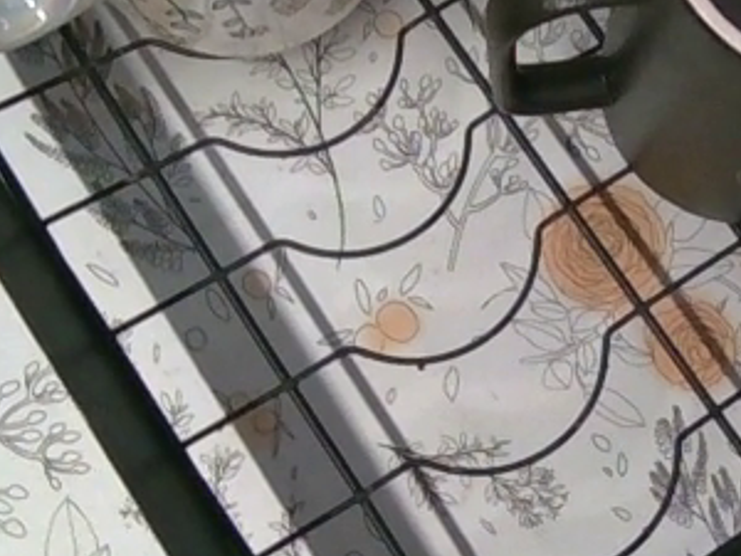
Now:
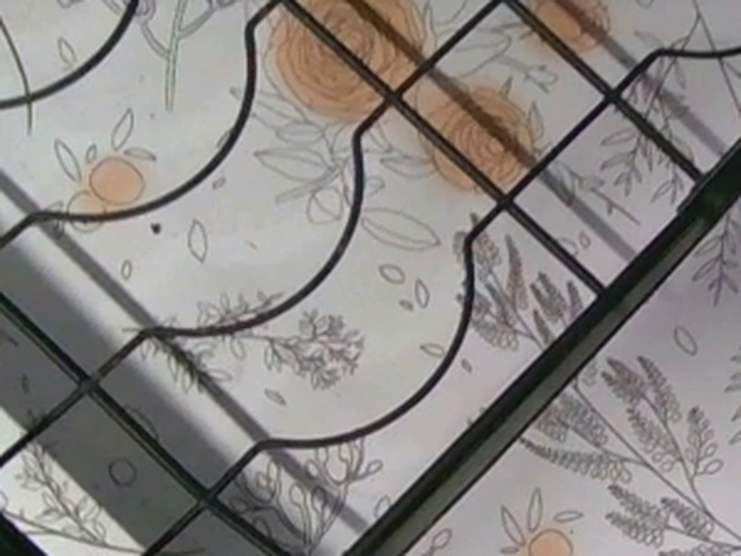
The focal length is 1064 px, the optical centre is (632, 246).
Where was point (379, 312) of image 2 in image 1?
[584, 473]
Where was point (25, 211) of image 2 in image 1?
[325, 334]
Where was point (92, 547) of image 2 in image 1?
out of view
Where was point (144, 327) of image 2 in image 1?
[398, 447]
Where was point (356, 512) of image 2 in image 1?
out of view
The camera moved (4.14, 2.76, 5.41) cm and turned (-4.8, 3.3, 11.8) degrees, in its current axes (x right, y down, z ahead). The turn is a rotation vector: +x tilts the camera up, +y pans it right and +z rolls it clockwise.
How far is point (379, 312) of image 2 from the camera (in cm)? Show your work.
Match in image 1: (584, 473)
Lens distortion: small
Corrected for the turn = (584, 473) rotated by (4.8, -3.3, -11.8) degrees = (562, 394)
Shift in x = 562 − 379 = 183 px
Pixels from centre = 562 − 632 = -70 px
Depth = (focal length × move right − pixels from centre × move ahead) ÷ shift = (1064 × 4.14 − (-70) × 5.41) ÷ 183 = (4404.96 − (-378.7)) ÷ 183 = 4783.66 ÷ 183 = 26.1 cm
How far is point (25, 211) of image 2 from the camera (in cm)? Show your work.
Match in image 1: (325, 334)
Lens distortion: small
Corrected for the turn = (325, 334) rotated by (4.8, -3.3, -11.8) degrees = (276, 314)
Shift in x = 276 − 25 = 251 px
Pixels from centre = 276 − 632 = -356 px
Depth = (focal length × move right − pixels from centre × move ahead) ÷ shift = (1064 × 4.14 − (-356) × 5.41) ÷ 251 = (4404.96 − (-1925.96)) ÷ 251 = 6330.92 ÷ 251 = 25.2 cm
